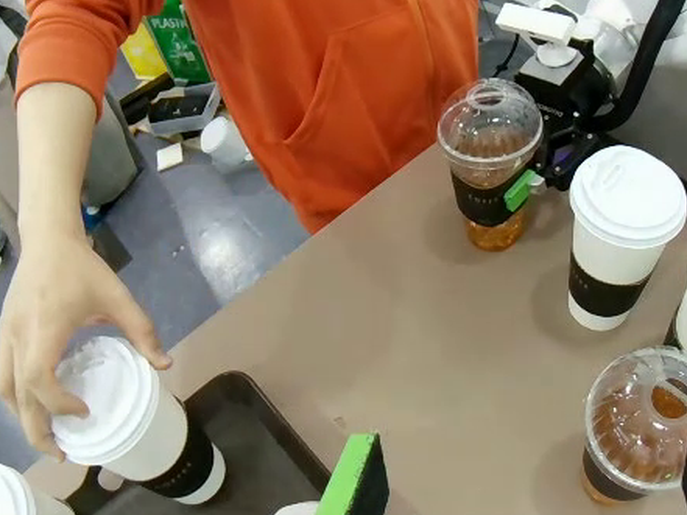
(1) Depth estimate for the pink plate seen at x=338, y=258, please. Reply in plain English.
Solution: No pink plate in view, so I can't say.
(2) Work out how far the inner white cup seen at x=150, y=436 is from the camera's viewpoint. Reply in plain English.
Solution: The inner white cup seen at x=150, y=436 sits about 14.0 inches away.
